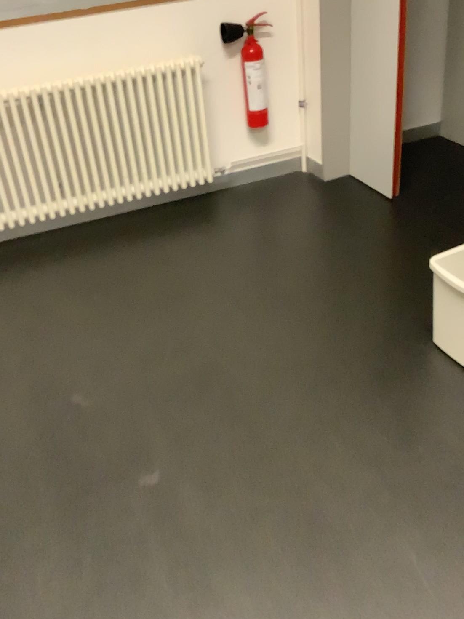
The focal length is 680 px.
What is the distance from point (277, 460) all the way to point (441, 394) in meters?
0.55

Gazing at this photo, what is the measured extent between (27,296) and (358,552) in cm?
172

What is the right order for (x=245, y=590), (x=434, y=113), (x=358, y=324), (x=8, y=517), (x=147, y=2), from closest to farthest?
(x=245, y=590), (x=8, y=517), (x=358, y=324), (x=147, y=2), (x=434, y=113)

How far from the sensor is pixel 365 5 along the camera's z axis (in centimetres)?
296

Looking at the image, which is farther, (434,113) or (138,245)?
(434,113)

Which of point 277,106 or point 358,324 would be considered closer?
point 358,324

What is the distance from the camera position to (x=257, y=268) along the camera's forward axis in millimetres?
2790

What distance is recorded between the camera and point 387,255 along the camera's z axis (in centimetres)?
277

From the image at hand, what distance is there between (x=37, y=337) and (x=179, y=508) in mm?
1006

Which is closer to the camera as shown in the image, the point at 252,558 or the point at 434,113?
the point at 252,558

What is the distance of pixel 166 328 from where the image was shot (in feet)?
8.17

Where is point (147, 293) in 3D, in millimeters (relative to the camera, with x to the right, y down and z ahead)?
(-335, -65, 2696)

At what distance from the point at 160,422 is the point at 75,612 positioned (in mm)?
628

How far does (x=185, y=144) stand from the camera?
10.5 ft

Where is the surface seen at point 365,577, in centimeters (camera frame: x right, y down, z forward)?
(30, 61, 157)

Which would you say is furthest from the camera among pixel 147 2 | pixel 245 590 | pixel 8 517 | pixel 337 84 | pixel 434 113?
pixel 434 113

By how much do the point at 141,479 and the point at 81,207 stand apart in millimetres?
1671

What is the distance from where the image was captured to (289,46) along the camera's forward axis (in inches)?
131

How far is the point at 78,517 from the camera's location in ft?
5.88

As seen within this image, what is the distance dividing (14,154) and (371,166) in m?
1.67

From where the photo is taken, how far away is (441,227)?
2928 mm

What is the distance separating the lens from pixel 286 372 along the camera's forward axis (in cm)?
222

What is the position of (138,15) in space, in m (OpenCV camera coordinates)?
(-0.42, -1.32, 2.98)
